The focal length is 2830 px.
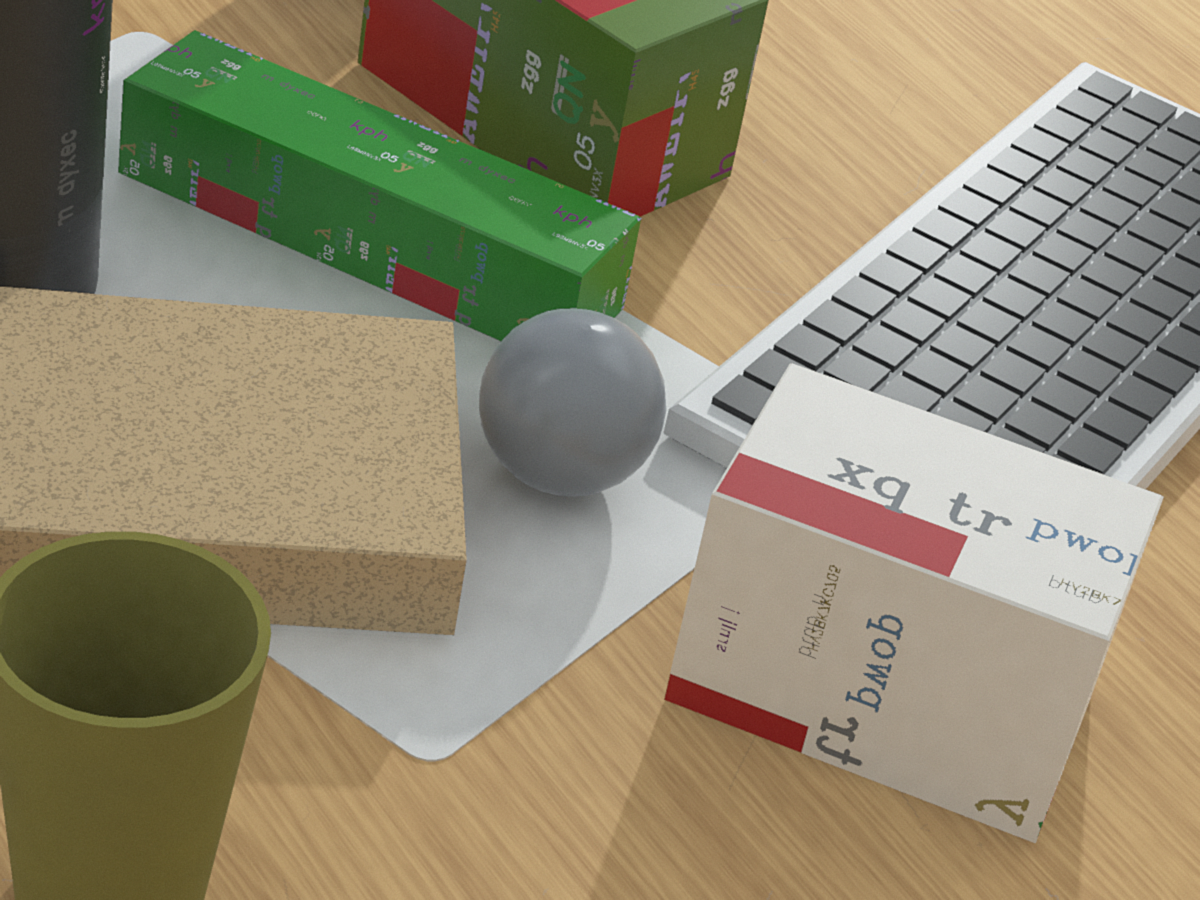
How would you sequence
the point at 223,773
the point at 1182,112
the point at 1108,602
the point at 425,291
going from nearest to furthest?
the point at 223,773
the point at 1108,602
the point at 425,291
the point at 1182,112

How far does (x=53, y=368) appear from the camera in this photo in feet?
2.711

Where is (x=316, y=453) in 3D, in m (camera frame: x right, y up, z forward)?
(-0.082, -0.001, 0.815)

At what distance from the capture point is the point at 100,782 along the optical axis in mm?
645

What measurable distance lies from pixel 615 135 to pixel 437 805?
285mm

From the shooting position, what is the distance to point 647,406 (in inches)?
32.97

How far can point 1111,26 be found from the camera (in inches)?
45.28

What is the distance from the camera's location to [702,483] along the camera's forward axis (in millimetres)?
879

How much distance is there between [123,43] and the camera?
3.363 feet

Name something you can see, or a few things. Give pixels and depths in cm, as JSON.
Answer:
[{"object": "ball", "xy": [572, 402], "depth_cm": 82.6}]

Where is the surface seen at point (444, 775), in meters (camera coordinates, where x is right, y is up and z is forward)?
(-0.042, -0.088, 0.766)

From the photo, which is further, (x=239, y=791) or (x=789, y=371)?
(x=789, y=371)

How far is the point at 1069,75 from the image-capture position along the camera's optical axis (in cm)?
108.5

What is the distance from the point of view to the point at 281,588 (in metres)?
0.791

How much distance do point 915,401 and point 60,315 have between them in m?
0.269

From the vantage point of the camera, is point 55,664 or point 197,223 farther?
point 197,223

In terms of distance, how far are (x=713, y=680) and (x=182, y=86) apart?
29.2 centimetres

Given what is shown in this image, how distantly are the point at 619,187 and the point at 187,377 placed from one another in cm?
19.9
